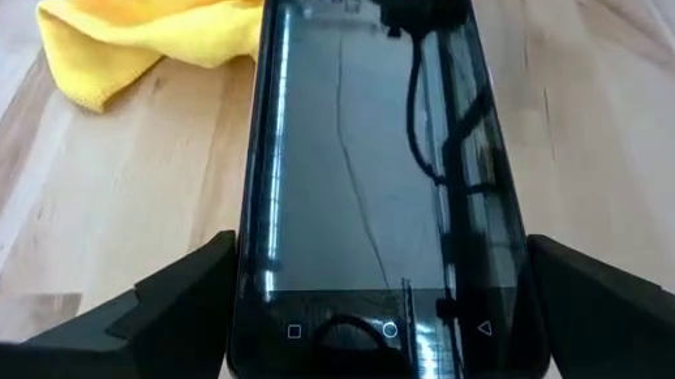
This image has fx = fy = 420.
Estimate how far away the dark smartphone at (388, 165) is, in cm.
10.9
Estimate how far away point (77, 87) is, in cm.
25.2
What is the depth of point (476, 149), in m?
0.112
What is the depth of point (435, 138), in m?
0.113
